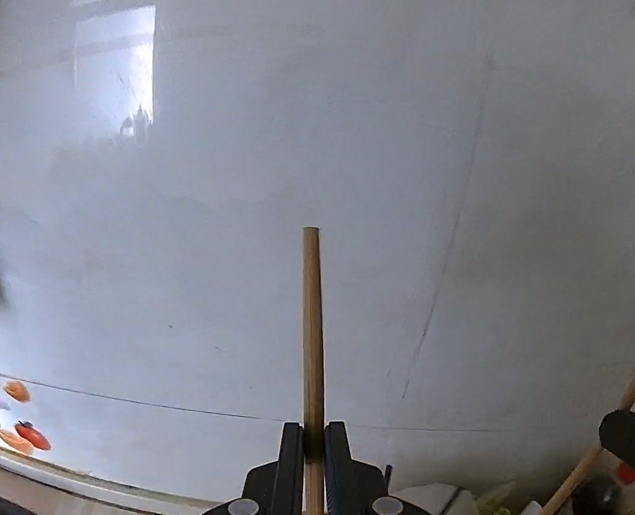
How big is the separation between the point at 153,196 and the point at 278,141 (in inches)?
3.23

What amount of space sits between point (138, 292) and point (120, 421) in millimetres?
165

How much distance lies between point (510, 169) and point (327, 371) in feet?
0.62

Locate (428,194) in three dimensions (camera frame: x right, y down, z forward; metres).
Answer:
(0.063, -0.037, 0.210)

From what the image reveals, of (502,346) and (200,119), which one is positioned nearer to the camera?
(200,119)

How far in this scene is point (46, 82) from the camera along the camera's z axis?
17.5cm

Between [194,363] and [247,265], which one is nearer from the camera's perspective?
[247,265]

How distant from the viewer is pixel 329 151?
0.20m

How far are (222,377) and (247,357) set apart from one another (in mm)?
32

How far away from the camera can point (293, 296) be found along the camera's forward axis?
24.4cm

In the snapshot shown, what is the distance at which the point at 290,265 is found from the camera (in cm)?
23.4

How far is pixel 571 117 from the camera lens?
0.591 ft

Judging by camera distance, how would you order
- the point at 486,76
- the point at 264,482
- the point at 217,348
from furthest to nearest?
the point at 217,348 > the point at 486,76 > the point at 264,482

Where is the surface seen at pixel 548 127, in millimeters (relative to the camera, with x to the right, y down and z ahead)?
(132, -83, 185)

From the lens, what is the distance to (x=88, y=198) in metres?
0.21

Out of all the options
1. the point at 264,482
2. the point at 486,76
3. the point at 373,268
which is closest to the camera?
the point at 264,482

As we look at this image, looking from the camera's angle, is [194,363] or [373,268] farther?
[194,363]

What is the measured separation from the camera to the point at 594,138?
184 millimetres

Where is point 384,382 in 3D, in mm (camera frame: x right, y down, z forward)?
(51, 94, 276)

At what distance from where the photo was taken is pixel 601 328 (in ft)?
0.80

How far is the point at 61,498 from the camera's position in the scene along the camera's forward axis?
36.5 centimetres

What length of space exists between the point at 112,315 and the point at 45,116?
154 mm

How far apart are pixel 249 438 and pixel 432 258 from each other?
22.6 cm
